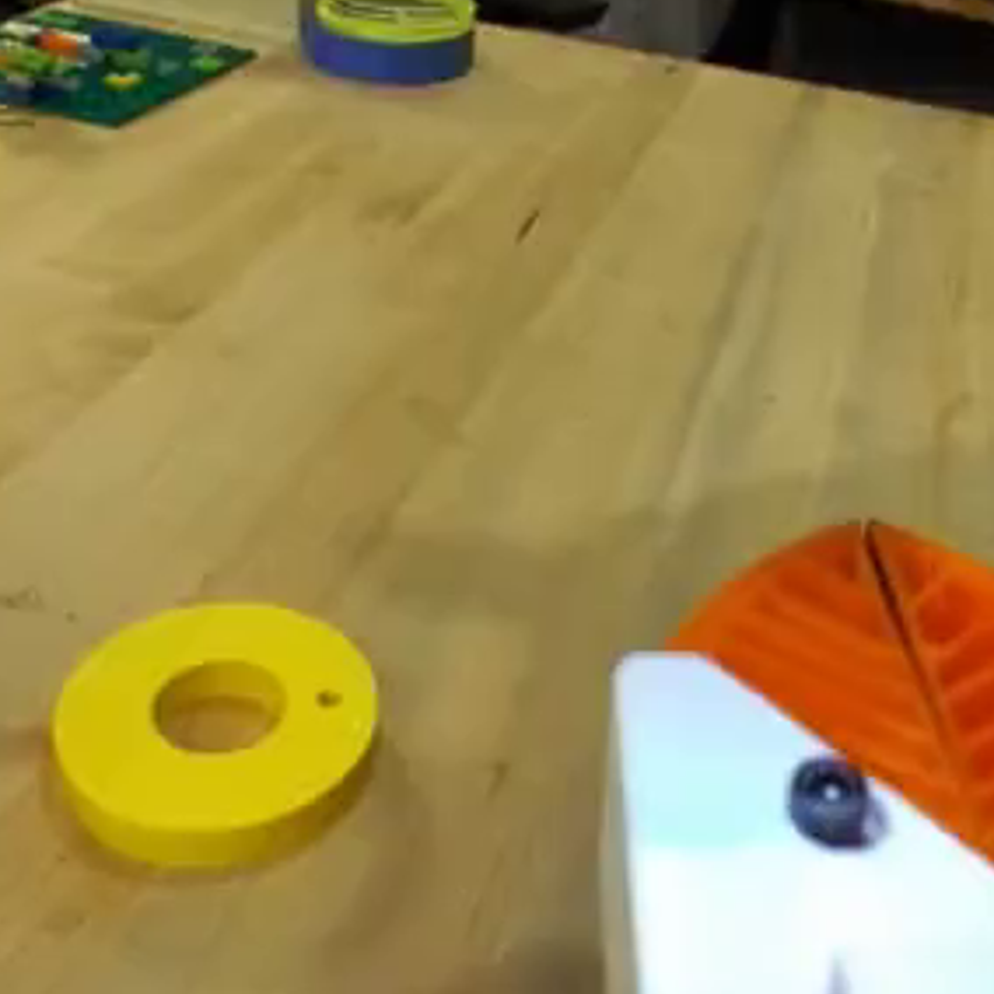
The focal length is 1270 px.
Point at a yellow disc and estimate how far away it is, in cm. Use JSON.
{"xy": [190, 810], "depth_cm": 32.8}
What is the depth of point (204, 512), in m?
0.453
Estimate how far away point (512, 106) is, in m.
0.825
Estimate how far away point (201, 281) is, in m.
0.596
